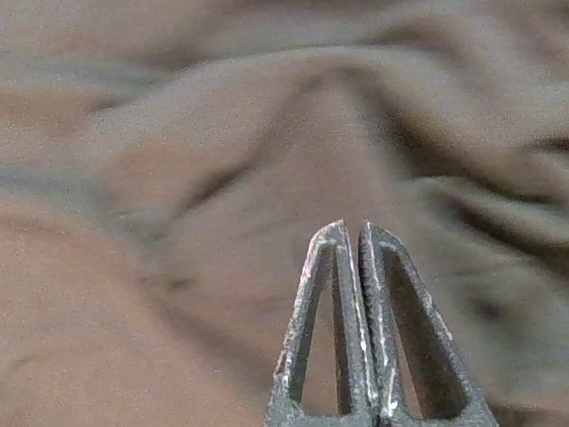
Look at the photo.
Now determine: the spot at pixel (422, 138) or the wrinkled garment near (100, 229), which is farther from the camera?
the wrinkled garment near (100, 229)
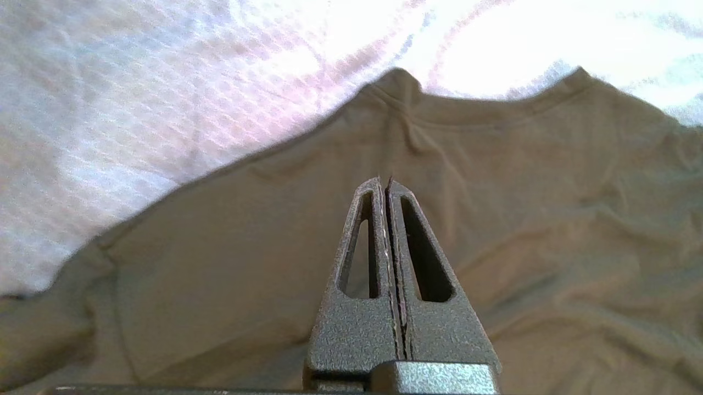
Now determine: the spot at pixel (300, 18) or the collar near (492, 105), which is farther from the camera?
the collar near (492, 105)
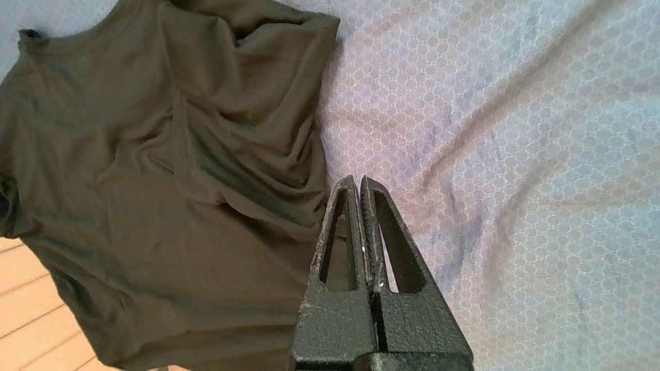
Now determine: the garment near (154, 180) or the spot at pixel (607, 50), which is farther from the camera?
the garment near (154, 180)
